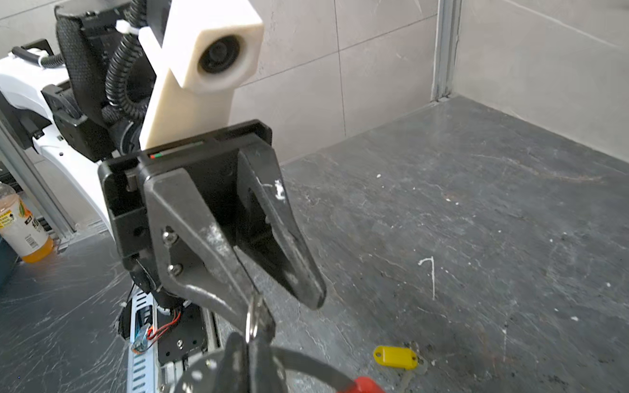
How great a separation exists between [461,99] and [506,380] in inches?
25.03

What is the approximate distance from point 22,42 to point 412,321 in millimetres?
773

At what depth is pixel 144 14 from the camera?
4.98 inches

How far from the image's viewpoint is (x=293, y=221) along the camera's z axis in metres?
0.154

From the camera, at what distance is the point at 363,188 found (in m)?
0.670

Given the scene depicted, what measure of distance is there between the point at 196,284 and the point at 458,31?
908 mm

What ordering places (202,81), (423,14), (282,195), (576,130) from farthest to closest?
(423,14) → (576,130) → (282,195) → (202,81)

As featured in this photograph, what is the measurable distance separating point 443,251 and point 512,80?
45.6 cm

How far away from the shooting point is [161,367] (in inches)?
17.20

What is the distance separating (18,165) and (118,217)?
65.2 centimetres

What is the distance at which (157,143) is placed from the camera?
0.159 meters

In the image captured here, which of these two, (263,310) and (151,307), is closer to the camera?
(263,310)

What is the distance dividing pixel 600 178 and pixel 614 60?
0.183 metres

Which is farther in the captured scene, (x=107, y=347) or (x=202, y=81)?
(x=107, y=347)

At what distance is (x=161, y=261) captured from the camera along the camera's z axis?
0.531 feet

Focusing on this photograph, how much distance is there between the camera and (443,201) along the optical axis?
2.033 ft

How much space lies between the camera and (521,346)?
44.0 cm

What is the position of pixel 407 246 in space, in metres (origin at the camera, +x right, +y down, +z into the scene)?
(0.138, 0.071, 0.556)

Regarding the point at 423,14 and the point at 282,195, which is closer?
the point at 282,195

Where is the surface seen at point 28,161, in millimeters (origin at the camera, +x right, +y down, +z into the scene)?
(-600, -66, 569)

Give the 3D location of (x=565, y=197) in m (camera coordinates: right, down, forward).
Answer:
(0.382, -0.005, 0.600)

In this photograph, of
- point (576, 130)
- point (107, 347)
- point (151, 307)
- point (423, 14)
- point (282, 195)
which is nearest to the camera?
point (282, 195)

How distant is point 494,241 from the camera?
55.0 centimetres
